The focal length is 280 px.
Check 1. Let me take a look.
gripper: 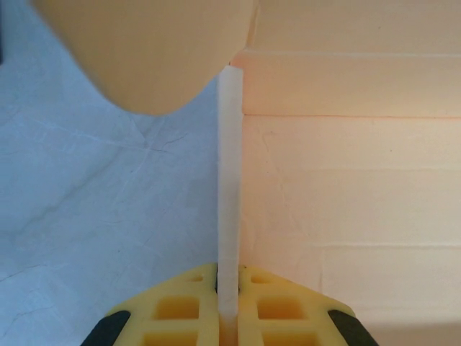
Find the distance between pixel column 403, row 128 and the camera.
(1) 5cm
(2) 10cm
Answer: (2) 10cm
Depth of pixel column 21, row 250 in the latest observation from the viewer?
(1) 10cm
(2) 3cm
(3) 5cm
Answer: (1) 10cm
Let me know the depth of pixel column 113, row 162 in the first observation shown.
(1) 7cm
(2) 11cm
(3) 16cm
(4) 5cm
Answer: (2) 11cm
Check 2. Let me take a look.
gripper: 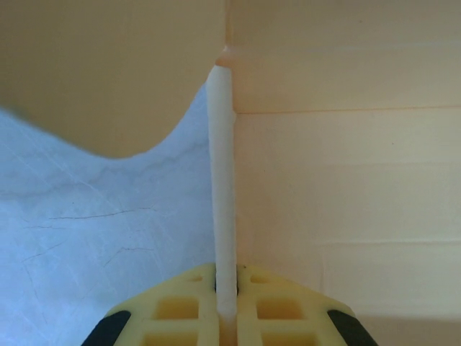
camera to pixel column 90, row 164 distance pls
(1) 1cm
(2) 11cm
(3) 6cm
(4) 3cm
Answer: (2) 11cm
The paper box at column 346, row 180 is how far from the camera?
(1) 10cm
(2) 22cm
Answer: (1) 10cm
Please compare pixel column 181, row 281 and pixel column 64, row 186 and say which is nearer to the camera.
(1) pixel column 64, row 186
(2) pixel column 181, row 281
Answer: (2) pixel column 181, row 281
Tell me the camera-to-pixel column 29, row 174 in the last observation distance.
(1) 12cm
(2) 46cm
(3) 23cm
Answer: (1) 12cm
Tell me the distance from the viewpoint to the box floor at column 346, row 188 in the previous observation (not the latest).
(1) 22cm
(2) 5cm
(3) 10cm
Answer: (3) 10cm
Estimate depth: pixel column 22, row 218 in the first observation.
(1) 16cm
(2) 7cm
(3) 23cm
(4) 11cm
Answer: (4) 11cm
